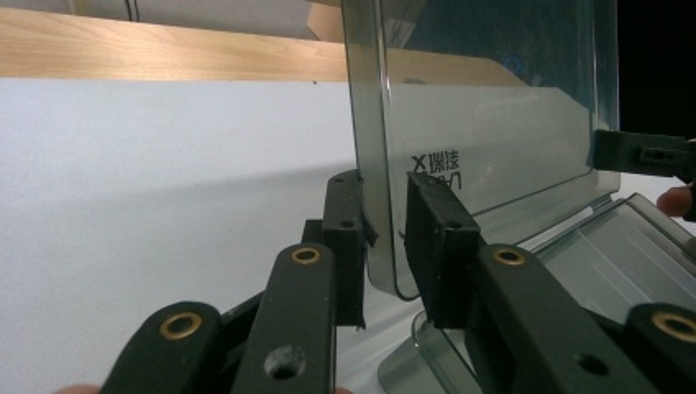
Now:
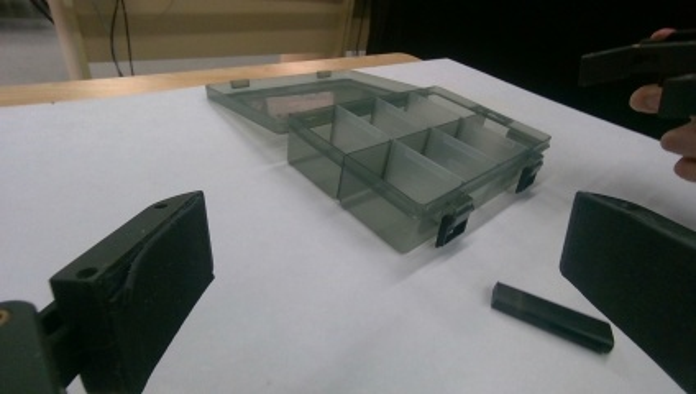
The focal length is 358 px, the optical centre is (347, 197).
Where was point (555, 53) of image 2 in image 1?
[656, 99]
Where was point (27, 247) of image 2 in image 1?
out of view
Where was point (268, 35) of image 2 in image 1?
out of view
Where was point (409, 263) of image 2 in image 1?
out of view
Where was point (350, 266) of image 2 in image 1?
out of view
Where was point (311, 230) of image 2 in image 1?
out of view
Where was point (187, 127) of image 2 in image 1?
[152, 208]
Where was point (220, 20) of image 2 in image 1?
out of view
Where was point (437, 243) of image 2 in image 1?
out of view
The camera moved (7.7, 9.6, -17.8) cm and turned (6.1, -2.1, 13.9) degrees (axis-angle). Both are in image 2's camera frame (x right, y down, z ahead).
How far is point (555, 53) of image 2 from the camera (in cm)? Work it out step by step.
Match in image 1: (656, 99)
Lens distortion: small
Corrected for the turn = (656, 99) rotated by (-6.1, 2.1, -13.9) degrees = (640, 64)
Shift in x = 640 - 555 = 85 px
Pixels from centre = 640 - 347 = 293 px
Depth = (focal length · move right - pixels from centre · move ahead) / shift = (358 · 7.7 - 293 · (-17.8)) / 85 = (2756.6 - (-5215.4)) / 85 = 7972 / 85 = 93.8 cm
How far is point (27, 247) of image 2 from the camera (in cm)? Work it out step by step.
Match in image 1: out of view, so can't triangulate
Estimated depth ≈ 18.3 cm
